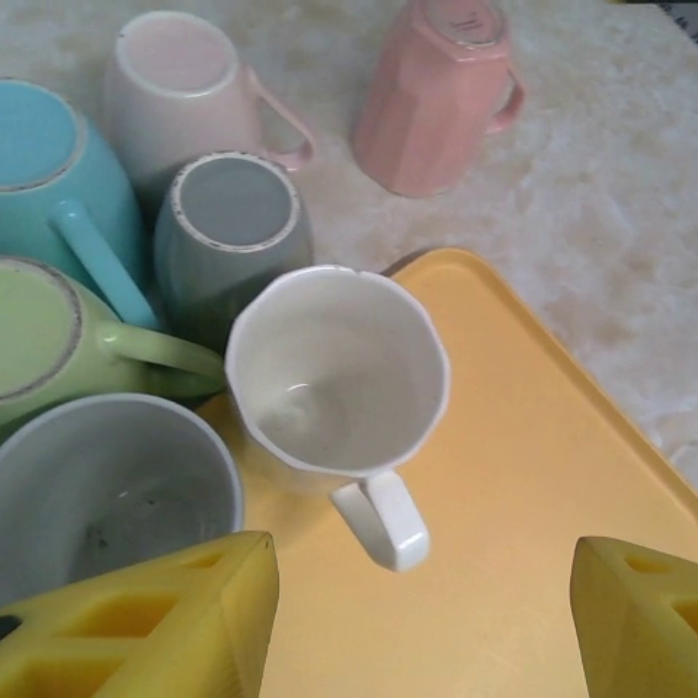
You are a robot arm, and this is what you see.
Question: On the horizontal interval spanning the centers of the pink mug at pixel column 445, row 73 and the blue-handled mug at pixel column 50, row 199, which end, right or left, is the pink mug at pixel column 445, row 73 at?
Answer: right

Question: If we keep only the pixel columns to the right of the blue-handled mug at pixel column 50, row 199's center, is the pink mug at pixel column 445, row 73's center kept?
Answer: yes

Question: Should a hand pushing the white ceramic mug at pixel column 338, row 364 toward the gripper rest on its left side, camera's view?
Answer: yes

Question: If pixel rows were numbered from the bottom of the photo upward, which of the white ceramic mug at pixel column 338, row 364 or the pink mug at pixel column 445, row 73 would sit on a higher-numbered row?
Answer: the pink mug

